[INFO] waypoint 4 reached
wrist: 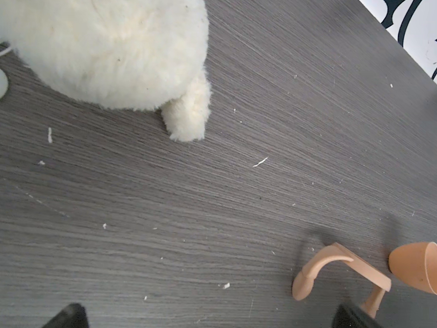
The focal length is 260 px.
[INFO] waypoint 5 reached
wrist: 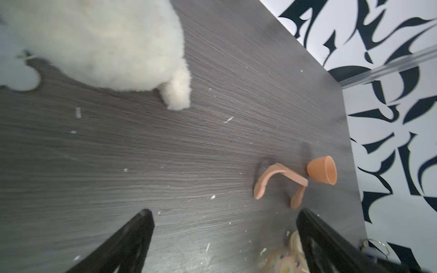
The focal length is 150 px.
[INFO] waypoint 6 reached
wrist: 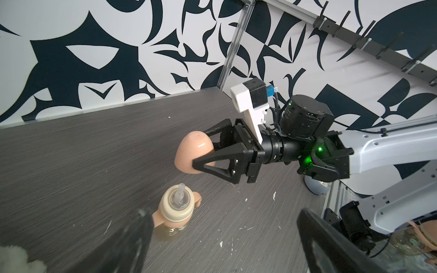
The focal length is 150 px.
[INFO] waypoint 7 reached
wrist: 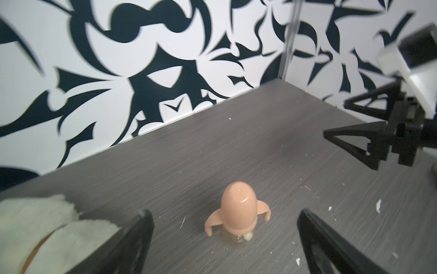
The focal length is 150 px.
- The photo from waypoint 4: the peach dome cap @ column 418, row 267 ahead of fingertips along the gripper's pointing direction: 18.3 cm.
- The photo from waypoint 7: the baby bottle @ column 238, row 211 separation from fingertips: 14.3 cm.
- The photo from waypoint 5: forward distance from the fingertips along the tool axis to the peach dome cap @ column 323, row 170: 21.4 cm.
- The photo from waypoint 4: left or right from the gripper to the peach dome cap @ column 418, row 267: Right.
